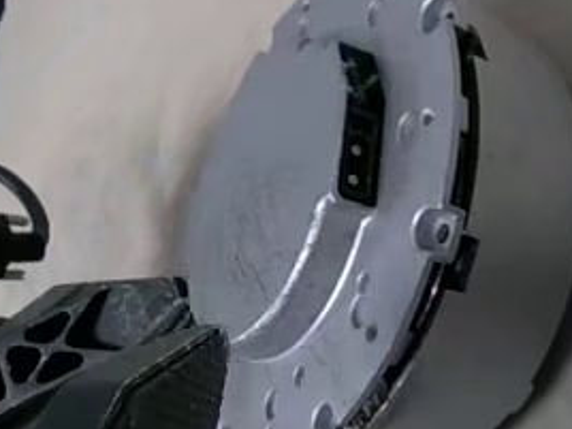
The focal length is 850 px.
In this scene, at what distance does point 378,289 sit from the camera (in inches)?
4.69

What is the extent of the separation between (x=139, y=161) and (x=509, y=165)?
0.762 ft

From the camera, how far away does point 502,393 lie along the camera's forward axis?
4.94 inches

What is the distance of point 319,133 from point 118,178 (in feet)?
0.743

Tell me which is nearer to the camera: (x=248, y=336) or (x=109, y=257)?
(x=248, y=336)

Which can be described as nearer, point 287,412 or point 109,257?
point 287,412

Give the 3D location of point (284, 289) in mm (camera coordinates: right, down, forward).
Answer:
(0, 12, 131)

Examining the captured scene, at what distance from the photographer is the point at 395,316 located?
0.373 feet

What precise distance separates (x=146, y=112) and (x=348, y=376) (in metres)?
0.238

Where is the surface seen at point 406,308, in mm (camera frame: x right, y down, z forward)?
(16, 13, 112)

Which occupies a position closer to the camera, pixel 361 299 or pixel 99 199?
pixel 361 299

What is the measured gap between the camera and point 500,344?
0.120 m

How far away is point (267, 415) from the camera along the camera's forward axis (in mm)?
137

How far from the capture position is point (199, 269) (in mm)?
165

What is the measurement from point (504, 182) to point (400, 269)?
0.064 ft

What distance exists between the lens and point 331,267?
12.9 cm

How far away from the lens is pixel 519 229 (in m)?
0.118

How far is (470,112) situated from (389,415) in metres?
0.045

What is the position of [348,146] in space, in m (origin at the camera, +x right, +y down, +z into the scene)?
(0.010, -0.010, 0.128)

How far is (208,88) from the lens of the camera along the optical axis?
0.295m

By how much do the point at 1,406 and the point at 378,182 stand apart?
0.327 ft
